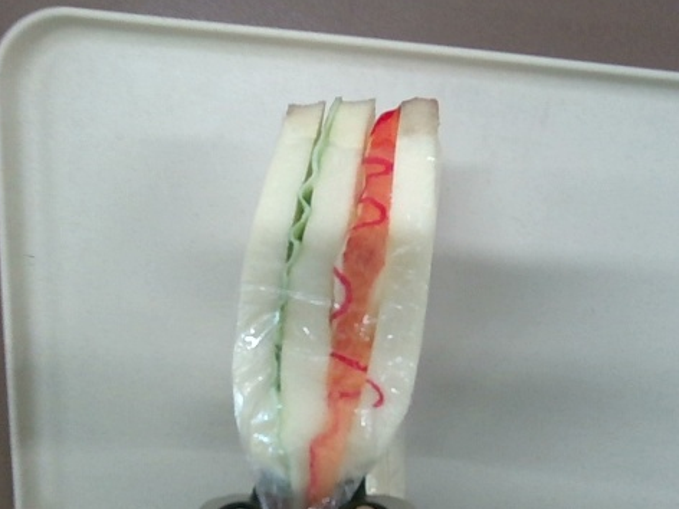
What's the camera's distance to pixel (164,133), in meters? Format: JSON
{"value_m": 0.250}

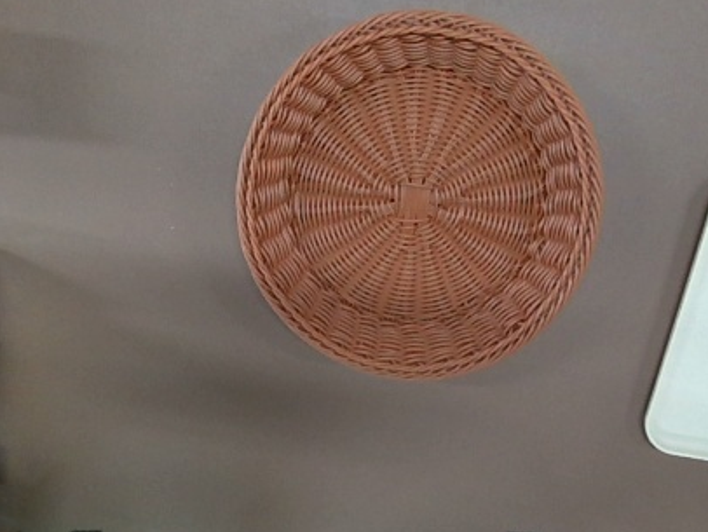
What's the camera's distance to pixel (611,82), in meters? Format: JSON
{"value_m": 0.575}

